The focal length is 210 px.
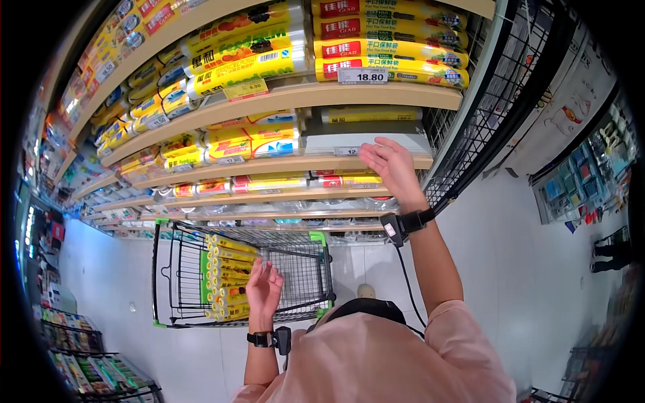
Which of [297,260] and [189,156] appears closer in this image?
[189,156]

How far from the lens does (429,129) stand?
56.5cm

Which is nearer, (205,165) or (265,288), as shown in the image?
(265,288)

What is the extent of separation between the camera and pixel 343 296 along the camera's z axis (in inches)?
55.64

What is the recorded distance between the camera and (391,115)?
54.9cm

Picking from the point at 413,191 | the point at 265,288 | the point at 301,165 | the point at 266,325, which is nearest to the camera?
the point at 413,191

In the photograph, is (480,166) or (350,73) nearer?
(350,73)

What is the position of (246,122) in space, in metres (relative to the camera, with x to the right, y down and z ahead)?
(-0.234, -0.243, 0.502)

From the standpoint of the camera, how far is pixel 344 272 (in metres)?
1.50

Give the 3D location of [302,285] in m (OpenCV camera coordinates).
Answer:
(-0.152, 0.397, 1.047)

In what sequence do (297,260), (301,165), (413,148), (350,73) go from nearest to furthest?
(350,73) → (413,148) → (301,165) → (297,260)

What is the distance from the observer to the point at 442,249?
34.2 cm

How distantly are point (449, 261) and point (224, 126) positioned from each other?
2.134 ft

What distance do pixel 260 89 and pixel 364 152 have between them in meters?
0.25

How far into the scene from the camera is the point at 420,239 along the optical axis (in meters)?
0.36

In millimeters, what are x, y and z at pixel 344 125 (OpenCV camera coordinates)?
(40, -258, 593)

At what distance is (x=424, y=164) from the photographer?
0.53 metres

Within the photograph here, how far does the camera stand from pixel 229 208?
98.5 centimetres

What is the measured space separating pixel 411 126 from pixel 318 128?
0.29m

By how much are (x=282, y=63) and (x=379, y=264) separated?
1.44 meters

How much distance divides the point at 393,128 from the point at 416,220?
0.34 m

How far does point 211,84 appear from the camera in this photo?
296 mm

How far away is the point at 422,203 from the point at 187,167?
27.40 inches
